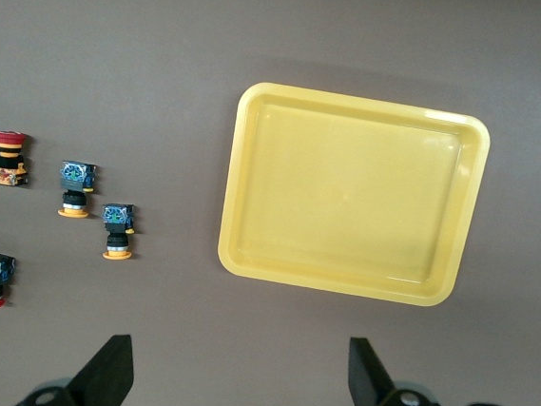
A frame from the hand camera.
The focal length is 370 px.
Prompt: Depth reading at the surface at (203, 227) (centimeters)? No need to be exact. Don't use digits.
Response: Fifty-four centimetres

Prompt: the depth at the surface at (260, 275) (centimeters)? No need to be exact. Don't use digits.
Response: Fifty-two centimetres

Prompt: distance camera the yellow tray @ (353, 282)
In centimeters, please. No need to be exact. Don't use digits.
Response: Fifty-two centimetres

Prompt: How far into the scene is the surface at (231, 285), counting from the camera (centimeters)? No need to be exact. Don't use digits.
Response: Fifty-five centimetres

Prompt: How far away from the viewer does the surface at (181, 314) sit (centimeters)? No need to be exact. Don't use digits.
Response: Fifty-six centimetres

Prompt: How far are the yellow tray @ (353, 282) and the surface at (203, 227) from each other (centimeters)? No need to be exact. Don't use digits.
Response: Twenty-three centimetres

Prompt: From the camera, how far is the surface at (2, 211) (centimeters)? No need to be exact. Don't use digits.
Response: Fifty-five centimetres

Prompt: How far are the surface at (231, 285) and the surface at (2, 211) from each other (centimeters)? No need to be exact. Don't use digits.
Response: Thirty-seven centimetres

